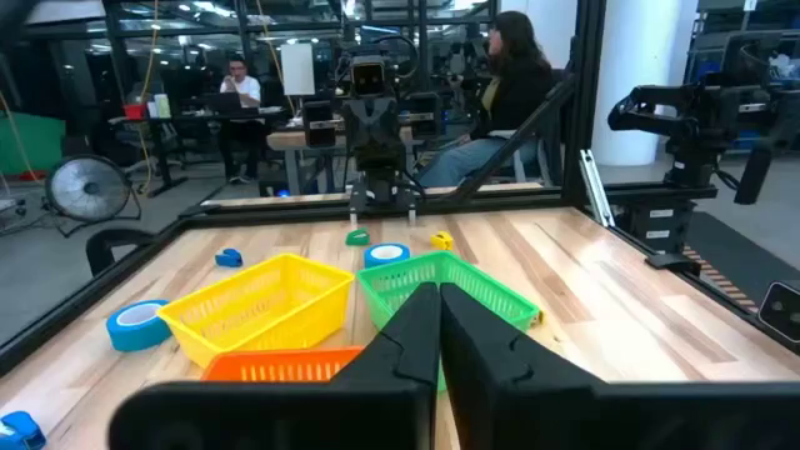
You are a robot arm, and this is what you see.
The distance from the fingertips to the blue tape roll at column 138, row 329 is 16.0 inches.
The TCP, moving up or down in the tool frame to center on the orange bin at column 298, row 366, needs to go 5.5 inches down.
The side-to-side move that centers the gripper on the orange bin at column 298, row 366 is 3.4 inches left.
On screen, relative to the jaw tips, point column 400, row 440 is lower.
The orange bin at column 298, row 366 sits 11.7 inches from the camera.
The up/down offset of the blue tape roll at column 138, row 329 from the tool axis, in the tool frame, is 6.9 inches down.
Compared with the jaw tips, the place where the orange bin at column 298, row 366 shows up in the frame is lower.
